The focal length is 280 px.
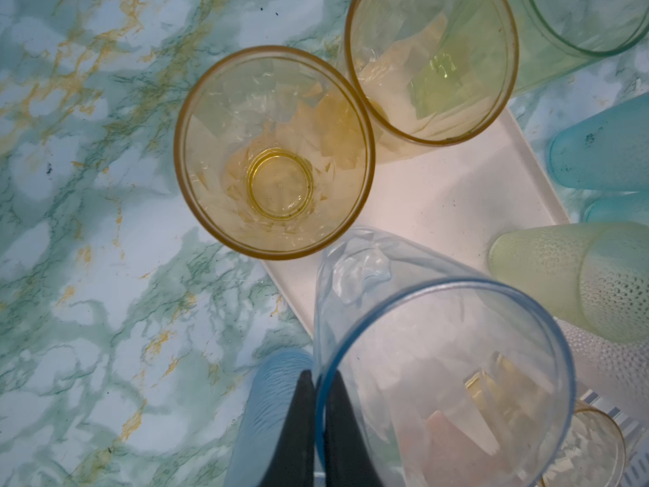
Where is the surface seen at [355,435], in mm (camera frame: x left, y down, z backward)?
(-7, 42, -70)

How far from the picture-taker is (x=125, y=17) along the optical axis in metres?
0.223

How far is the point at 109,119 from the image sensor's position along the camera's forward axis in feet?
0.745

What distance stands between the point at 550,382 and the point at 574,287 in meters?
0.133

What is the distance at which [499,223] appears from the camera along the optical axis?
29.5 cm

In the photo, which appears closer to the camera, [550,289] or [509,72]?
[509,72]

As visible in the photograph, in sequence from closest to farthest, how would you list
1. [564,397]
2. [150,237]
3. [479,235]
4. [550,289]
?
[564,397] < [550,289] < [150,237] < [479,235]

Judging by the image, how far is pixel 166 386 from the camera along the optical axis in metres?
0.252

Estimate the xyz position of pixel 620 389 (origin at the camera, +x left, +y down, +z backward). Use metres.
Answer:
(-0.230, 0.107, -0.238)

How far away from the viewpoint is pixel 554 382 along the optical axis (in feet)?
0.344

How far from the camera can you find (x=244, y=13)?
0.239 meters

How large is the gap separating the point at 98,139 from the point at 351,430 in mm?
280

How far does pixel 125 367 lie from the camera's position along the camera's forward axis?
0.805 ft

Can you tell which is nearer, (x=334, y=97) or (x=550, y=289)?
(x=334, y=97)

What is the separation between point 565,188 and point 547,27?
0.749 feet

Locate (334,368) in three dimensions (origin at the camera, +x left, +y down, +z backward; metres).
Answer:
(-0.003, 0.034, -0.087)

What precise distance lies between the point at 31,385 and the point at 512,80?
39.2 cm

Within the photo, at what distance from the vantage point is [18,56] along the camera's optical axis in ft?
0.695

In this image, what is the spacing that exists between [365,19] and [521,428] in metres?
0.170

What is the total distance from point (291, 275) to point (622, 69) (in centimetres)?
40.9

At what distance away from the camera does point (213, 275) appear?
0.826 feet

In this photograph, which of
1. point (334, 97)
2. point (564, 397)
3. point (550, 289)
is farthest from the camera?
point (550, 289)

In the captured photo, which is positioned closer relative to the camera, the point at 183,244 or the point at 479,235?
the point at 183,244
